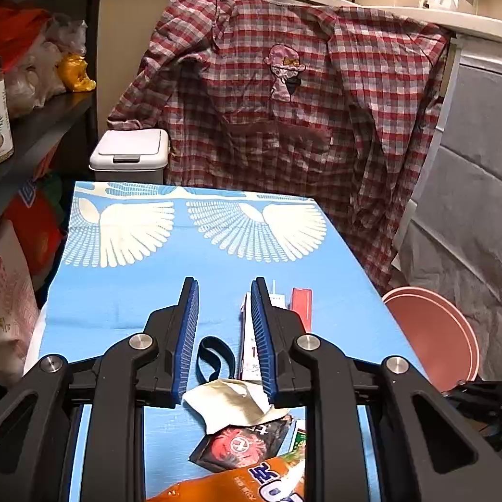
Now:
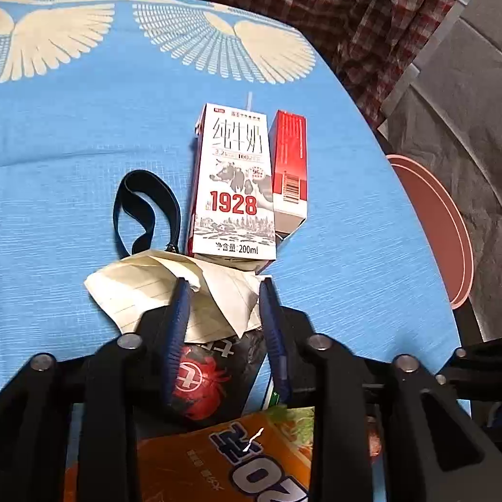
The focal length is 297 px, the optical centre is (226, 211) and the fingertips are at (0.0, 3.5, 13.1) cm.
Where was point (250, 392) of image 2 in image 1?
[277, 453]
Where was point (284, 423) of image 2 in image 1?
[292, 461]
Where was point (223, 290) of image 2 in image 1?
[259, 395]
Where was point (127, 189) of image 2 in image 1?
[203, 347]
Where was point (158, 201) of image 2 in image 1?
[222, 353]
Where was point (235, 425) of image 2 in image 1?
[263, 463]
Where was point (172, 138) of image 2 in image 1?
[226, 313]
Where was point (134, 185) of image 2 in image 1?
[207, 344]
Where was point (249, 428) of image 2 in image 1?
[271, 464]
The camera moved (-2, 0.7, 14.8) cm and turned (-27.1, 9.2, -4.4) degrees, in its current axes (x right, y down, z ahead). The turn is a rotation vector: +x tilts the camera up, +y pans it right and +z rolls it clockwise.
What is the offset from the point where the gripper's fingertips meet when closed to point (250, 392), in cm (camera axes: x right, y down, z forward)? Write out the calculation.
Same point in image 1: (277, 453)
Lens distortion: too large to triangulate
Depth ≈ 14.7 cm
Right of the camera ≈ 1.4 cm
Down from the camera ≈ 10.4 cm
From the fingertips = (right, down, depth) - fingertips = (1.4, 10.4, 14.7) - (0.0, 3.5, 13.1) = (1.4, 6.9, 1.6) cm
If I closed now, would that point be between the fingertips? no
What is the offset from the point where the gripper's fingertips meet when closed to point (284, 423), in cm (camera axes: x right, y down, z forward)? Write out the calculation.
Same point in image 1: (292, 461)
Lens distortion: too large to triangulate
Depth ≈ 11.5 cm
Right of the camera ≈ 2.8 cm
Down from the camera ≈ 10.3 cm
From the fingertips = (right, down, depth) - fingertips = (2.8, 10.3, 11.5) - (0.0, 3.5, 13.1) = (2.8, 6.8, -1.6) cm
If I closed now, would that point be between the fingertips? no
